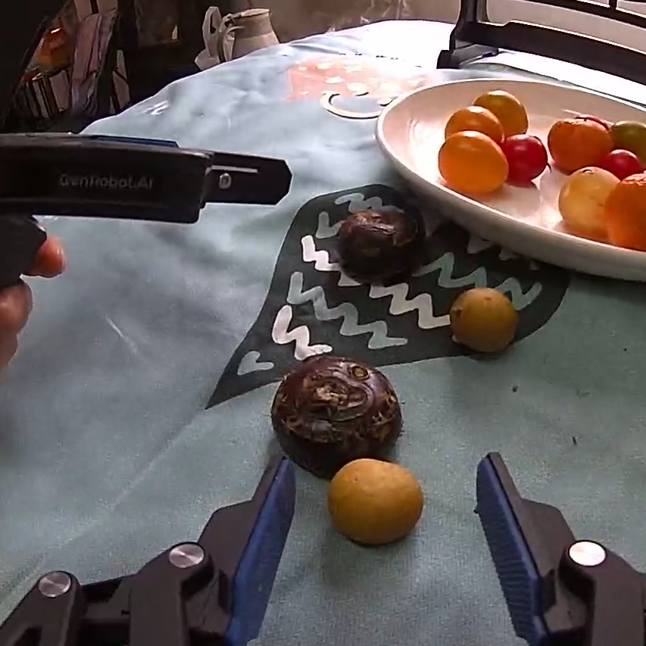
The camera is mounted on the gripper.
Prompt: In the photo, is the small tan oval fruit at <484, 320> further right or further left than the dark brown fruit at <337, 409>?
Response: right

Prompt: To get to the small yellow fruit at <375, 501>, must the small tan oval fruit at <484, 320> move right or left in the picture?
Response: left

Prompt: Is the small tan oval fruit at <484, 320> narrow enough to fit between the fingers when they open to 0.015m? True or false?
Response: false

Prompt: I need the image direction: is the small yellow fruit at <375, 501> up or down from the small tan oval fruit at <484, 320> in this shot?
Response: down

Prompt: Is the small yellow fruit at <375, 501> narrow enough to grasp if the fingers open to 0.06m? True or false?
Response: true

